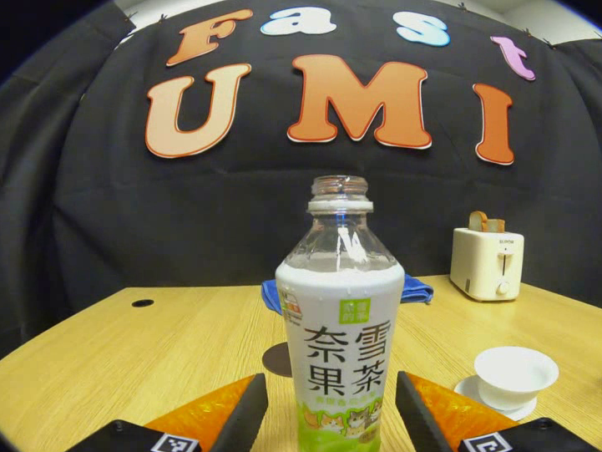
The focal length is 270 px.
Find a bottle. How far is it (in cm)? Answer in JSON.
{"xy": [341, 352], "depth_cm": 10.7}
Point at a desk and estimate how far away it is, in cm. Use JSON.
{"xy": [172, 352], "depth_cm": 31.3}
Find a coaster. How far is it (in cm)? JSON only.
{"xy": [276, 359], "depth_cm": 31.9}
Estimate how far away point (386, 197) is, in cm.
64.2
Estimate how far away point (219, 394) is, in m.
0.113
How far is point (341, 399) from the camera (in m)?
0.113
